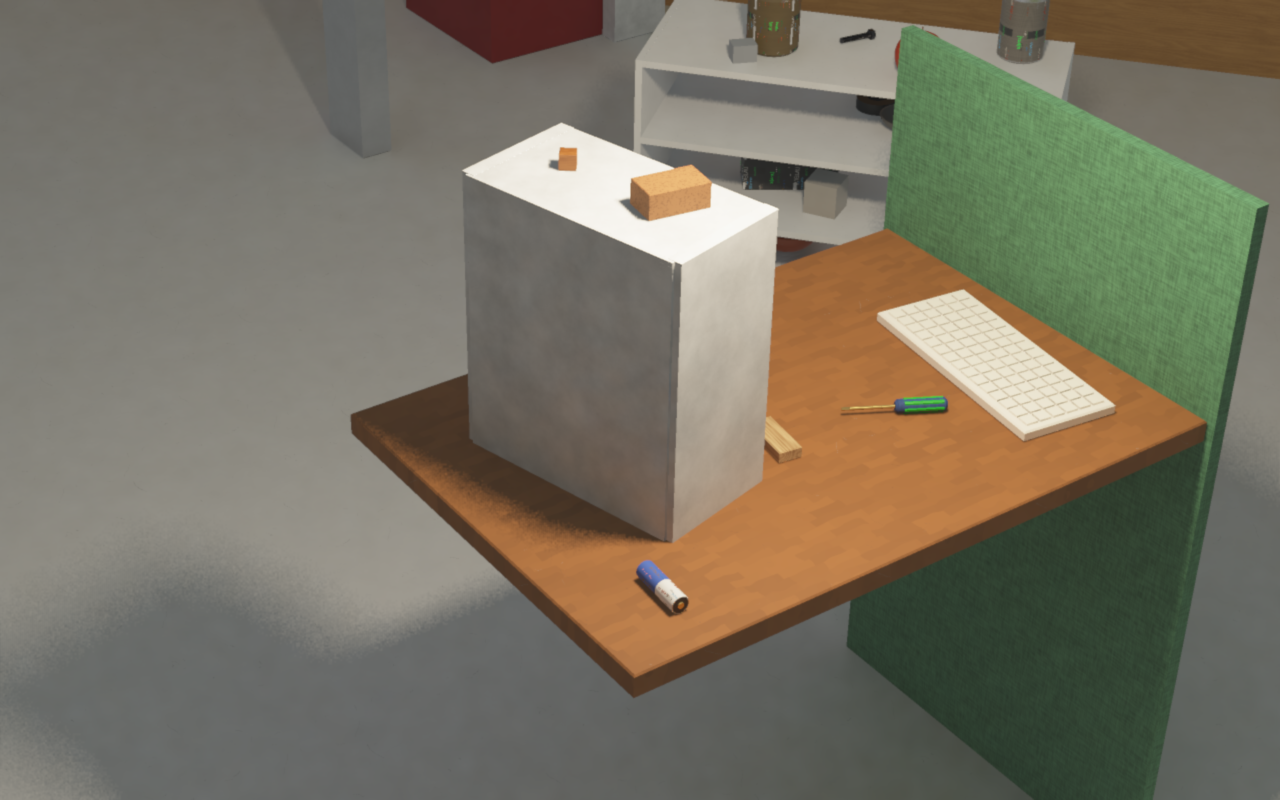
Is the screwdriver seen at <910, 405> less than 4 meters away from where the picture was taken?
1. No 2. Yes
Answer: 2.
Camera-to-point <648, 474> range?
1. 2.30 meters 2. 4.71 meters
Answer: 1.
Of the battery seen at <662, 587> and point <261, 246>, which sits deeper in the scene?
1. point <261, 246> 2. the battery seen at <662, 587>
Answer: 1.
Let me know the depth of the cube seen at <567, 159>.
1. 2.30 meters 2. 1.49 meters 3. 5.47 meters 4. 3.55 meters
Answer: 1.
